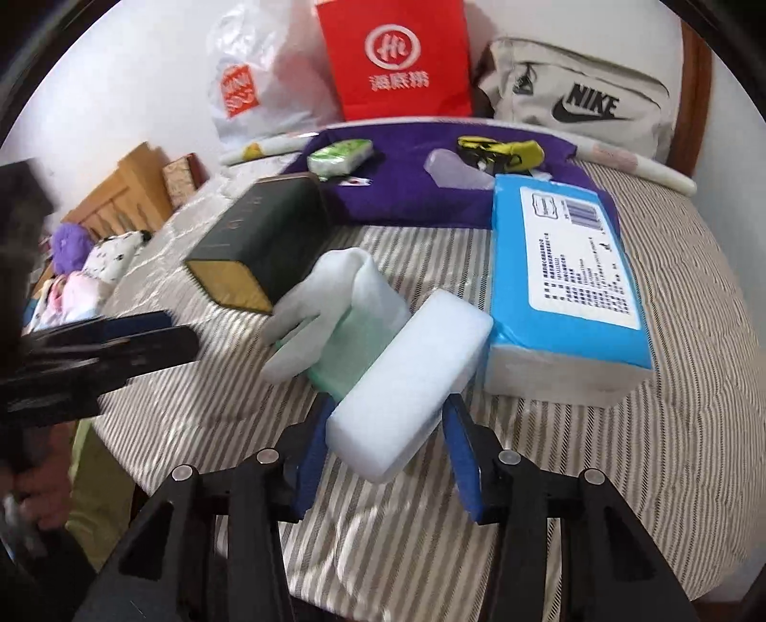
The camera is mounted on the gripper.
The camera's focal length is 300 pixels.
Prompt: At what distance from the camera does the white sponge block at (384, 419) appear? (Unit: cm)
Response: Approximately 10.0 centimetres

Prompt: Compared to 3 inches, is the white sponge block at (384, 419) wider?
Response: No

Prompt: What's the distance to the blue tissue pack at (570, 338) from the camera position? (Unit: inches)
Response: Approximately 4.4 inches

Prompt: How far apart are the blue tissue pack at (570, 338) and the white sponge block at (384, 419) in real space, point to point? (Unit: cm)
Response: Approximately 8.7 centimetres

